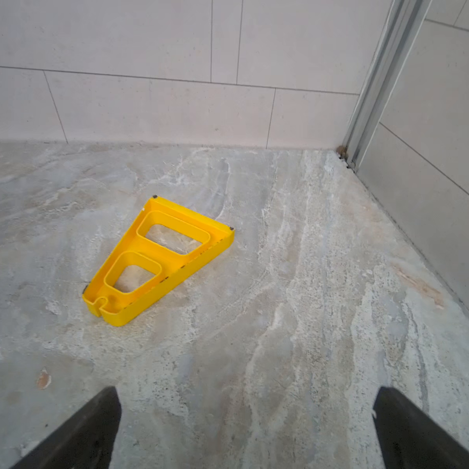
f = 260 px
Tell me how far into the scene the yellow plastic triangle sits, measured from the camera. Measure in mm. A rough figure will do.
234 millimeters
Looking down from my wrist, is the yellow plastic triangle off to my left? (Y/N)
Y
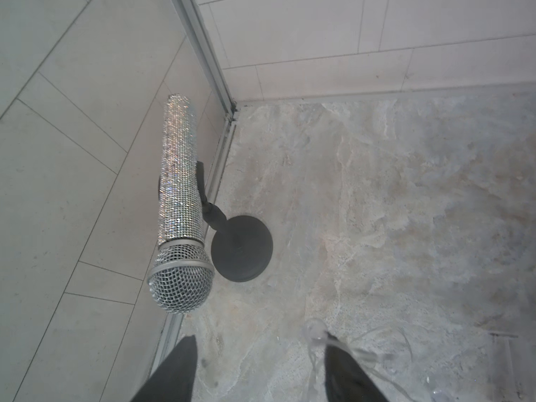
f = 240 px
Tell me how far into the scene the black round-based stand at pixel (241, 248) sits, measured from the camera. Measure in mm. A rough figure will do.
426 millimeters
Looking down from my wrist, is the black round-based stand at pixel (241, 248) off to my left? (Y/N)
Y
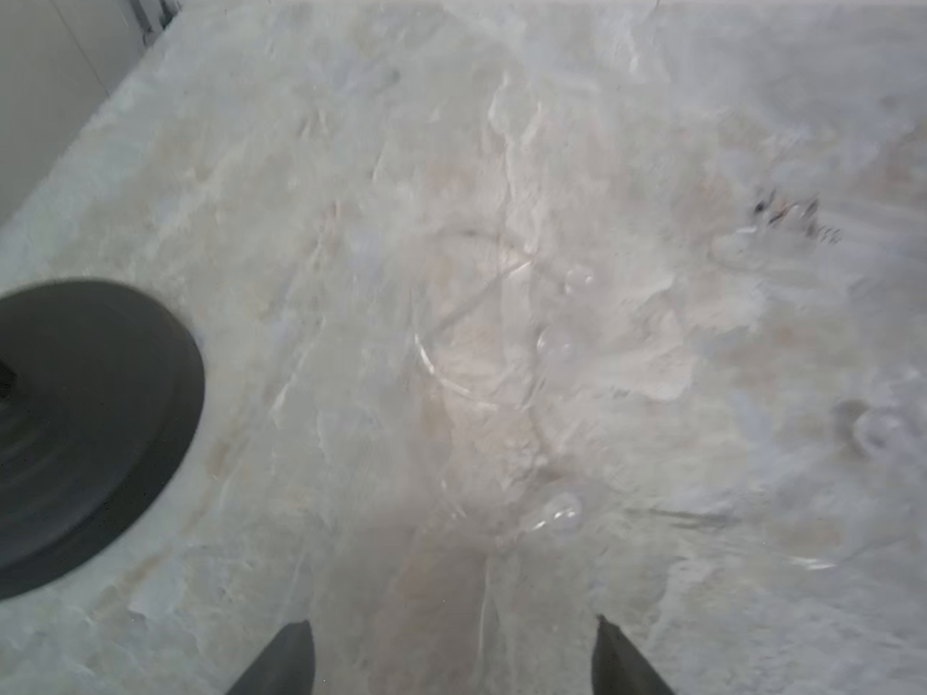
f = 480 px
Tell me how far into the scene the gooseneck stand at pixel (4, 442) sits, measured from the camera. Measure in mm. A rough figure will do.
160 millimeters
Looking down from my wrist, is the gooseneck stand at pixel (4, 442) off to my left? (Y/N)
Y
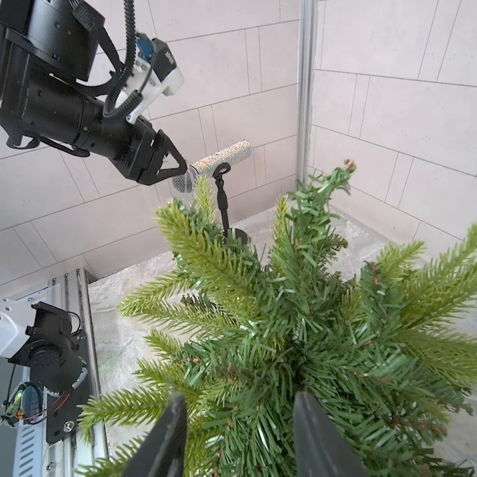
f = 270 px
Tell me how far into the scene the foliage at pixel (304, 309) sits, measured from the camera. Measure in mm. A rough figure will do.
170 millimeters
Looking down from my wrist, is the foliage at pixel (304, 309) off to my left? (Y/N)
N
